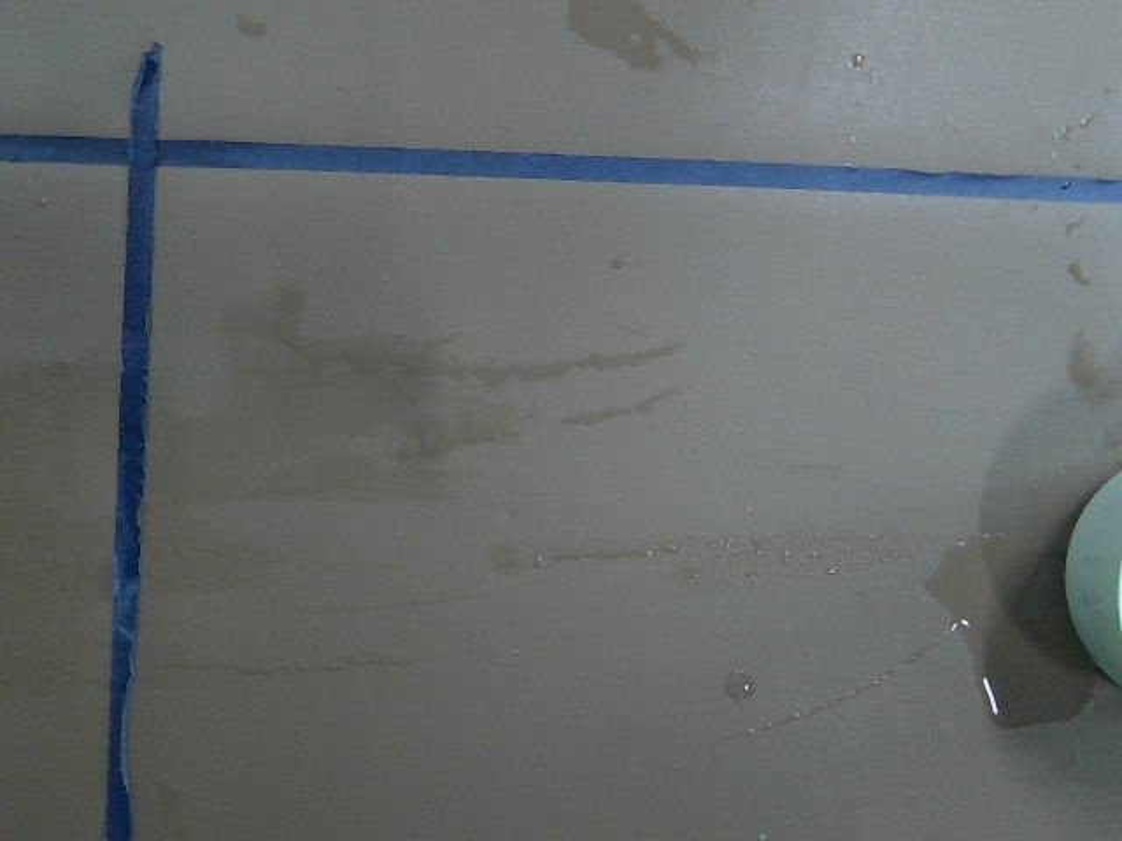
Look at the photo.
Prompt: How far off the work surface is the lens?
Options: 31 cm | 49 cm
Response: 31 cm

